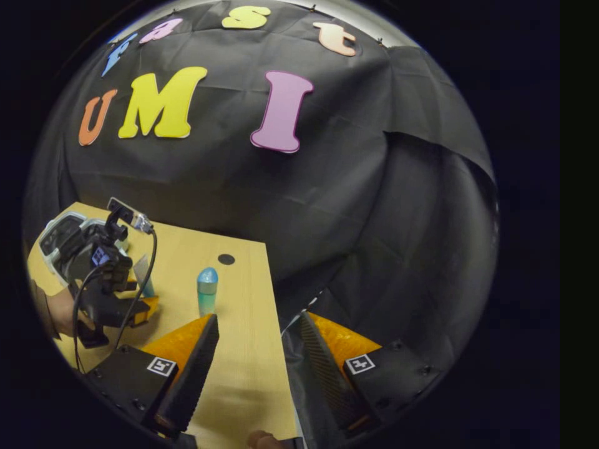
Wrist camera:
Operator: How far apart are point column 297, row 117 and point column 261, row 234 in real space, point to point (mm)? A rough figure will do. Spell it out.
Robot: Four hundred sixty-seven millimetres.
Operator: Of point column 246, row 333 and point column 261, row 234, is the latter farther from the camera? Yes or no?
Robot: Yes.
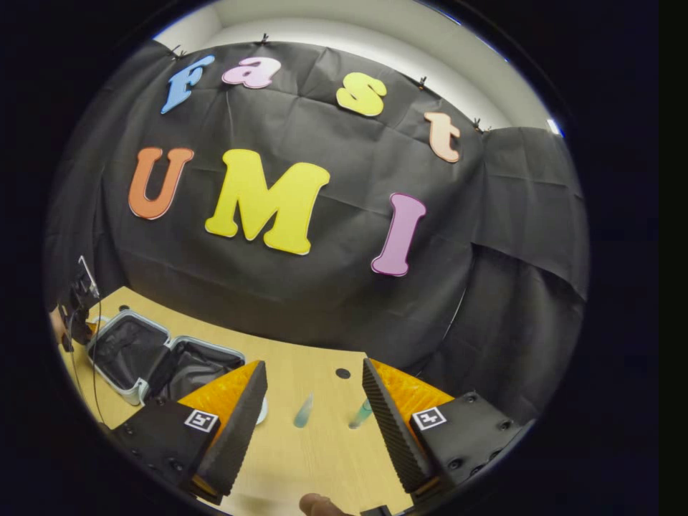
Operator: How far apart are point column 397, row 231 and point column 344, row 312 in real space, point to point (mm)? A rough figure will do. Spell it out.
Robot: Three hundred fifty-two millimetres.
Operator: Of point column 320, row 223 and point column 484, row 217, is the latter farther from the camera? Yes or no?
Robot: Yes.
